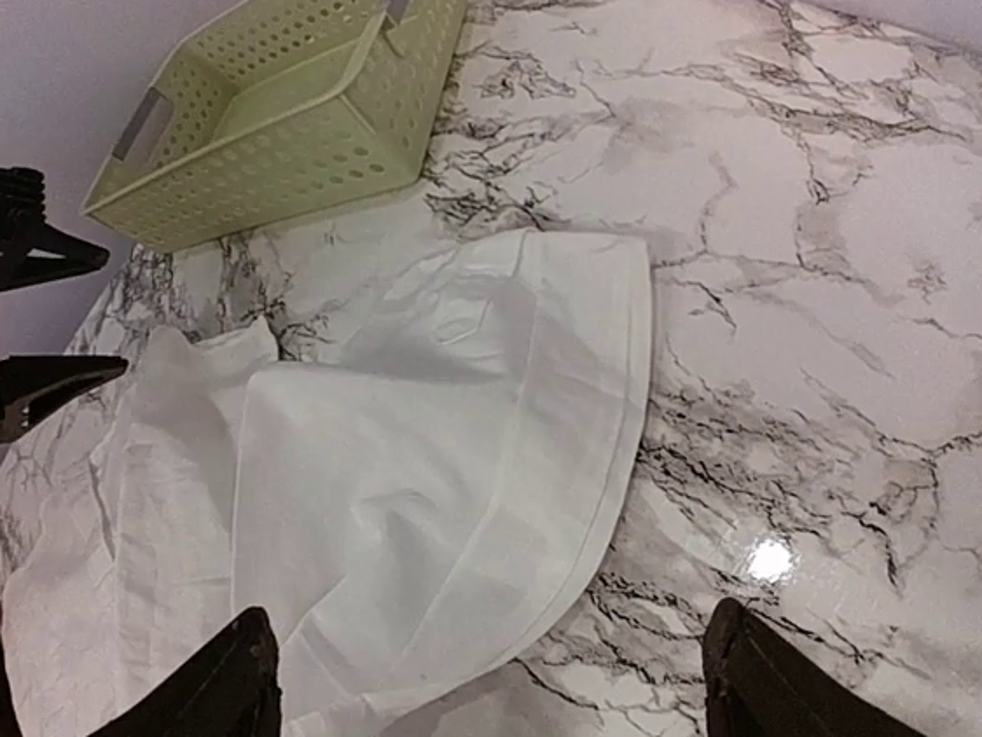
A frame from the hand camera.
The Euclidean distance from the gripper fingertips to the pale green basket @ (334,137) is 26.5 centimetres.
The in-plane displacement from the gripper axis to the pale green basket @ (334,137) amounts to 7.7 centimetres to the left and 5.8 centimetres up.
